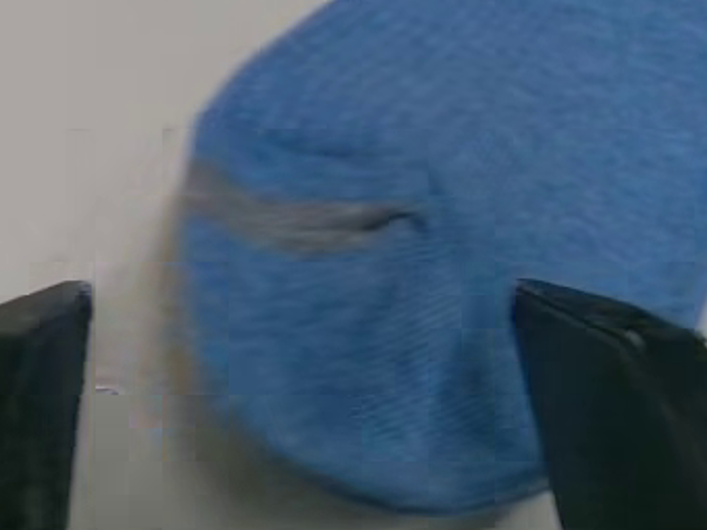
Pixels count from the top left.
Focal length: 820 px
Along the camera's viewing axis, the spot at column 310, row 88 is 11.9 centimetres out.
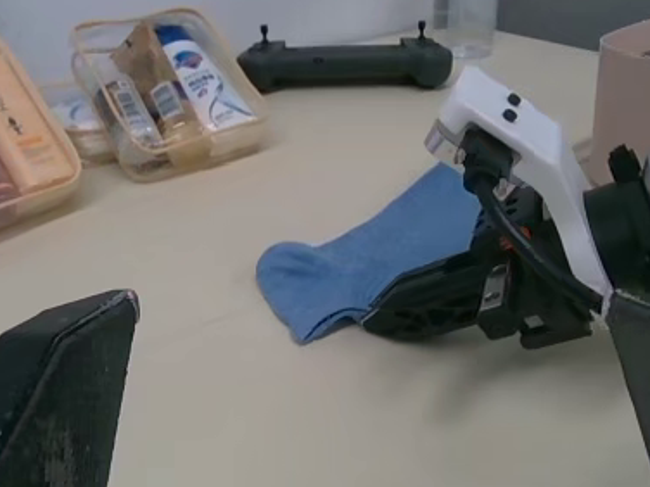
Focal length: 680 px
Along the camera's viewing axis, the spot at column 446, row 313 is 31.0 centimetres out.
